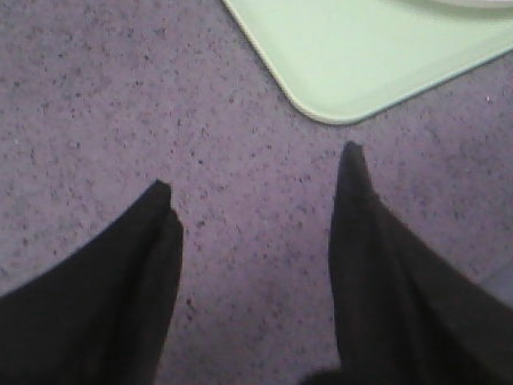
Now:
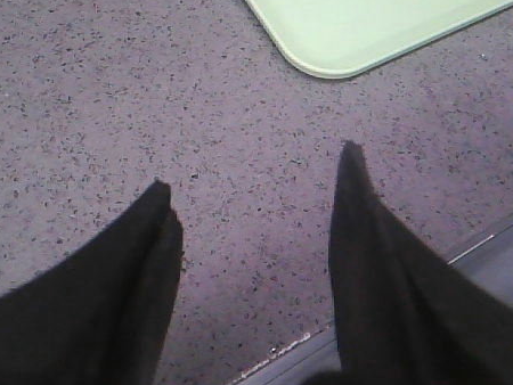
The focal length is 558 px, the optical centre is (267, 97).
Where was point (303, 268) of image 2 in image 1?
[310, 318]
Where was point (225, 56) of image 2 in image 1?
[232, 100]
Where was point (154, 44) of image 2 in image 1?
[161, 89]
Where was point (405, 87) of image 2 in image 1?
[410, 131]
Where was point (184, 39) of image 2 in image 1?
[191, 83]
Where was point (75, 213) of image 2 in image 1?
hidden
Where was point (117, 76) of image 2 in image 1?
[126, 121]
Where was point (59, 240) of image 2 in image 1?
hidden
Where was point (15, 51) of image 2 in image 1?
[26, 96]
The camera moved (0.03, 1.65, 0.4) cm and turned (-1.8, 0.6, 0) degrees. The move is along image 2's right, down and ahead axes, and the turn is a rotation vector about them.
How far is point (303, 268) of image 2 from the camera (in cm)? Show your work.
Same point in image 1: (310, 318)
Lens distortion: small
Corrected for the turn = (310, 318) rotated by (1.8, -0.6, 0) degrees = (304, 298)
Shift in y = 298 - 268 = 30 px
Pixels from centre = 298 - 97 = 201 px
Depth = (focal length * move down - pixels from centre * move ahead) / shift = (558 * 1.65 - 201 * 0.4) / 30 = (920.7 - 80.4) / 30 = 840.3 / 30 = 28.0 cm
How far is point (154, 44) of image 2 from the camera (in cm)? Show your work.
Same point in image 1: (161, 89)
Lens distortion: small
Corrected for the turn = (161, 89) rotated by (1.8, -0.6, 0) degrees = (155, 71)
Shift in y = 71 - 44 = 27 px
Pixels from centre = 71 - 97 = -26 px
Depth = (focal length * move down - pixels from centre * move ahead) / shift = (558 * 1.65 - (-26) * 0.4) / 27 = (920.7 - (-10.4)) / 27 = 931.1 / 27 = 34.5 cm
